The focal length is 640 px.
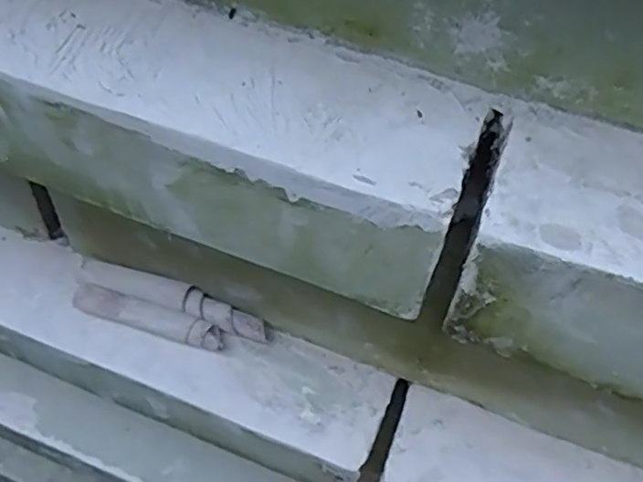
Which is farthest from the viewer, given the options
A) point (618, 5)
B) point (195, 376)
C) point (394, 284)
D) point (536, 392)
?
point (195, 376)

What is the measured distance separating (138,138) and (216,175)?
0.039 m

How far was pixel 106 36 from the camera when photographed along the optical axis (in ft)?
1.021

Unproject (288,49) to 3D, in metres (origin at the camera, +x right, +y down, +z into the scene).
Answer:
(-0.017, -0.095, 0.315)

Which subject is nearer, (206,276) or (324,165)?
(324,165)

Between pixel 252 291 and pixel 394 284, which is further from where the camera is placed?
pixel 252 291

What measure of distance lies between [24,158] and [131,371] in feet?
0.734

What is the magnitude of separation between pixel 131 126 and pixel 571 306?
7.98 inches

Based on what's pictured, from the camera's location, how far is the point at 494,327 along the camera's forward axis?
0.286 m

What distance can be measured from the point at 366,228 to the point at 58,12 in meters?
0.191

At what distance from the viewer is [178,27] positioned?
12.60 inches

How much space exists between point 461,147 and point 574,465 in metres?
0.314

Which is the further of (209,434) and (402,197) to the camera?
(209,434)

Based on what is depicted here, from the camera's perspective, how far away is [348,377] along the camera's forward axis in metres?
0.511

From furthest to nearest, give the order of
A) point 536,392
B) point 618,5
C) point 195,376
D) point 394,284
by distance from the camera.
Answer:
point 195,376 > point 536,392 > point 394,284 > point 618,5

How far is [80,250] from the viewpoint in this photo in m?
0.568

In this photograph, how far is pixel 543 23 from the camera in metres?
0.268

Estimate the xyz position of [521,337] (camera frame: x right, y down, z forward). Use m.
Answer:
(0.089, 0.043, 0.285)

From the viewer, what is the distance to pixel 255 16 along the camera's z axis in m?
0.322

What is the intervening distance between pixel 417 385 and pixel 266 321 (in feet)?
0.437

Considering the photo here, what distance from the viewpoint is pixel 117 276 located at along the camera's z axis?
1.726 feet

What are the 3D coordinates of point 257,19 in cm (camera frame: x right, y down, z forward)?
(-3.3, -11.2, 32.2)

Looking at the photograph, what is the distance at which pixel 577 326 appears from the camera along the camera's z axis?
26.5 cm
